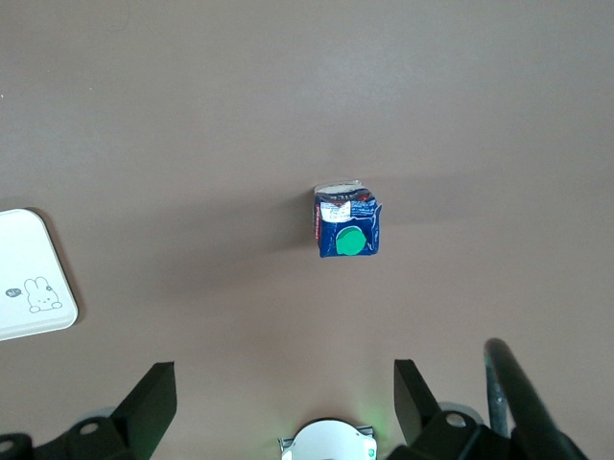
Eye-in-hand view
**Tell me: the point at (277, 434) or the point at (174, 136), which is nearer the camera? Use a full sentence.**
For the point at (277, 434) versus the point at (174, 136), closer to the camera is the point at (174, 136).

**Next, the distance between the point at (556, 399) and the point at (129, 346). (Unit: inches) Roughly is fine. Use a full sentence.**
The real-world distance between the point at (556, 399) and the point at (129, 346) is approximately 32 in.

**Measure the point at (277, 434) to the point at (174, 136), straight line. (Unit: inches) Roughly is fine. Use a full sentence.**
The straight-line distance between the point at (277, 434) and the point at (174, 136) is 23 in.

**At what distance from the camera does the point at (59, 411) appear in inches? Roughly is fine. Use a full sentence.**
From where the picture was taken, the point at (59, 411) is about 28 in away.

**Camera distance of the point at (556, 399) in inches? Roughly is fine. Tell me briefly.**
The scene depth at the point at (556, 399) is 28 in.

**Give the depth of the point at (150, 270) relative to the camera. (Unit: inches) Roughly is fine. Use a full sentence.**
Relative to the camera, the point at (150, 270) sits at a depth of 25 in.

